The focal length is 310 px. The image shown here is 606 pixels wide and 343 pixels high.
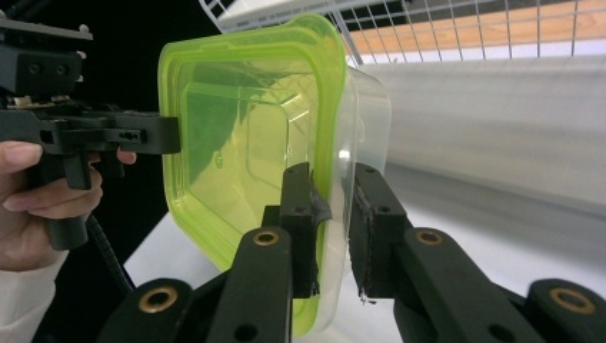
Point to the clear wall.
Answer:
(336,193)

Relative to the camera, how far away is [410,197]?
12.34 inches

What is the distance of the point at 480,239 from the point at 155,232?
48.2cm

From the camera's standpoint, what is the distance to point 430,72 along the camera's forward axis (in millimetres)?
384

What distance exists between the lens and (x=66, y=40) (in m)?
0.228

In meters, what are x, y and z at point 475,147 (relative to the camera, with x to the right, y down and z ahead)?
(0.164, -0.022, 0.294)

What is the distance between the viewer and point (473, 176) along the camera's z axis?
280 millimetres

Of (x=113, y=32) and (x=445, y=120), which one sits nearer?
(x=445, y=120)

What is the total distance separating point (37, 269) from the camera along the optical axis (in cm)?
25.5

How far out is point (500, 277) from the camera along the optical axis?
0.234 meters

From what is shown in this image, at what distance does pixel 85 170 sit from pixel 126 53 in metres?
0.914

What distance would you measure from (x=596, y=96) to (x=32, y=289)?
502 mm

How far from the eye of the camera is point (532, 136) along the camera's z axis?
0.889 ft

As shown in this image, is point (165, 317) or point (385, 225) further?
point (385, 225)

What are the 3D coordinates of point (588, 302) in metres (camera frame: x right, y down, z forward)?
(0.048, 0.022, 0.052)

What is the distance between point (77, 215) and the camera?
23.5 cm

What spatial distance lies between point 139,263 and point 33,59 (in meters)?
0.369
